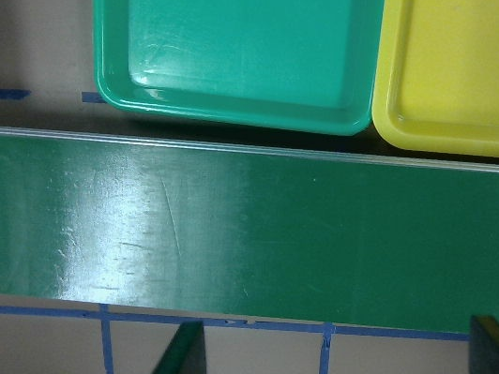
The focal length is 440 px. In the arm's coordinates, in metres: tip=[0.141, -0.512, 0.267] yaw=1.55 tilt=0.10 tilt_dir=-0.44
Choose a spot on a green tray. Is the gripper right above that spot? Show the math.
Green tray: at (259, 36)
Spot straight below the gripper: (326, 193)
Gap right in the image: about -0.059 m
Gap up in the image: about 0.131 m
Image right, in the arm's axes = (cos(yaw), sin(yaw)) = (cos(1.55), sin(1.55)) = (0.021, 1.000)
Image up, in the arm's axes = (-sin(yaw), cos(yaw)) = (-1.000, 0.021)
Move = gap right * image right + gap up * image up = -0.059 * (0.021, 1.000) + 0.131 * (-1.000, 0.021) = (-0.132, -0.056) m
Goal = tip + move = (0.141, -0.512) + (-0.132, -0.056) = (0.009, -0.568) m
Length of the move = sqrt((-0.132)^2 + (-0.056)^2) = 0.143 m
Lined up (within 0.02 m)? 0.143 >= 0.02, so no
